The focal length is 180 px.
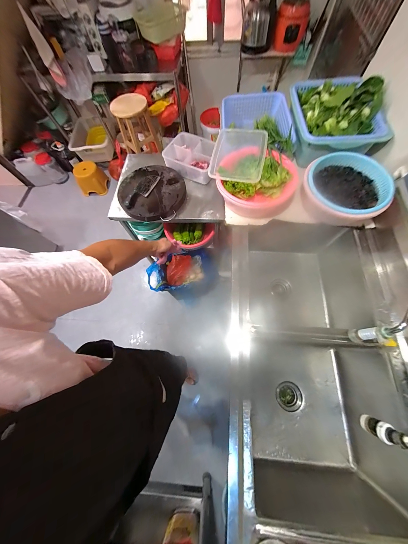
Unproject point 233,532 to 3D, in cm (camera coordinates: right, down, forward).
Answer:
(7.5, 66.3, 46.0)

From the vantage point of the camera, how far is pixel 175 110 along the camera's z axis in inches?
63.05

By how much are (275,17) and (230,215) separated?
5.192 ft

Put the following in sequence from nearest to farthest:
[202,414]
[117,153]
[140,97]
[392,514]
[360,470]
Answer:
[392,514] → [360,470] → [202,414] → [140,97] → [117,153]

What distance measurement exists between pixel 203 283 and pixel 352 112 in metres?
1.232

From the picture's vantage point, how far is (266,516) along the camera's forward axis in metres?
0.484

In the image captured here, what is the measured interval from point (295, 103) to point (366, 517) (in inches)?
58.32

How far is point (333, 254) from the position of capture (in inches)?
41.27

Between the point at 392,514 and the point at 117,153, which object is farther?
the point at 117,153

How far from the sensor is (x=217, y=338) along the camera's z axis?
4.495 ft

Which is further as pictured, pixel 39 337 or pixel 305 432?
pixel 305 432

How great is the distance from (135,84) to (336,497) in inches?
102.42

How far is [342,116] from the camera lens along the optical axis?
83.1 centimetres

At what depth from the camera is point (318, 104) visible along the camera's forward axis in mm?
825

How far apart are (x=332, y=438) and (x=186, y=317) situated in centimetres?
103.2

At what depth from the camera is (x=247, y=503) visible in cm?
48.9

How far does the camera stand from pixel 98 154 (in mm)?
2065

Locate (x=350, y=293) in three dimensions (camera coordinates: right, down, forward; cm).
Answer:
(76.4, 11.2, 94.2)

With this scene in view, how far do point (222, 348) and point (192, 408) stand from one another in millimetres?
448

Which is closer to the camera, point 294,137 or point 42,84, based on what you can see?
point 294,137

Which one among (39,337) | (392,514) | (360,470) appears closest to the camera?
(39,337)

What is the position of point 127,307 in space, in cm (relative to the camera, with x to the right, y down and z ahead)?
(-63.8, 29.7, 151.3)

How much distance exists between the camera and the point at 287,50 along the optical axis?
138.7 cm
